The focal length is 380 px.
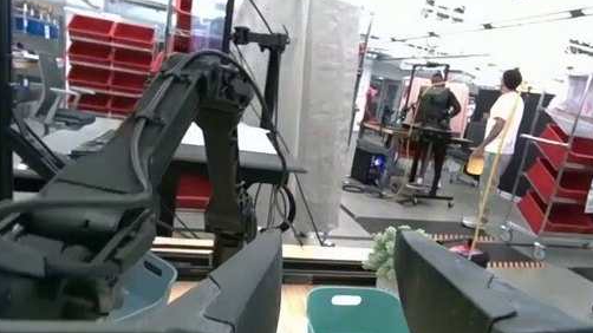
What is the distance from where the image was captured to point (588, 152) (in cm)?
343.8

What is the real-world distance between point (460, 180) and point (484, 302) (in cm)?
581.8

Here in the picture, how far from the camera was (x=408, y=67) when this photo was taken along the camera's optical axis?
5179 mm

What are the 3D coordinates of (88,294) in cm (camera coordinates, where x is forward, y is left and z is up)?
(23.3, 12.9, -7.9)

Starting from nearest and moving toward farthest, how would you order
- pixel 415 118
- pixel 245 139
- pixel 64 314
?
pixel 64 314 < pixel 245 139 < pixel 415 118

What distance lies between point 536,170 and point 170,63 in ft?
13.409

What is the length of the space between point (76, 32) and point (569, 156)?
548.8 centimetres

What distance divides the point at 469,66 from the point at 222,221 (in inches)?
203.36

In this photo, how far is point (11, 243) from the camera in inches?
8.07

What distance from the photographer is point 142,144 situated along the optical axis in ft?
1.019

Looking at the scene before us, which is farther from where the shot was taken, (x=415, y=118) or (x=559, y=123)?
(x=415, y=118)

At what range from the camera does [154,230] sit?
0.286 meters

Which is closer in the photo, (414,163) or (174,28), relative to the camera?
(174,28)

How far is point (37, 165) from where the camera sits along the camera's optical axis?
56.9cm

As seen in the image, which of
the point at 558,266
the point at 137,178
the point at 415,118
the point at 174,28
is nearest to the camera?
the point at 137,178

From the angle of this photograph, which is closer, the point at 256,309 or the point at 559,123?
the point at 256,309

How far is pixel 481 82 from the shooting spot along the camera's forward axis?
490.2 centimetres

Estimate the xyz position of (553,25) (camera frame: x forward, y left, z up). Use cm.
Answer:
(421.2, -281.9, 154.9)

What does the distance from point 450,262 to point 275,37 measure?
4.539 feet

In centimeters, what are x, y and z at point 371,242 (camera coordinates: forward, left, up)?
(321.7, -63.4, -64.6)

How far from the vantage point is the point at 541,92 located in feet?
12.662

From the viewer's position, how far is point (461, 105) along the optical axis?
465.5cm

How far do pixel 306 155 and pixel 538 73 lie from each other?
3361 millimetres
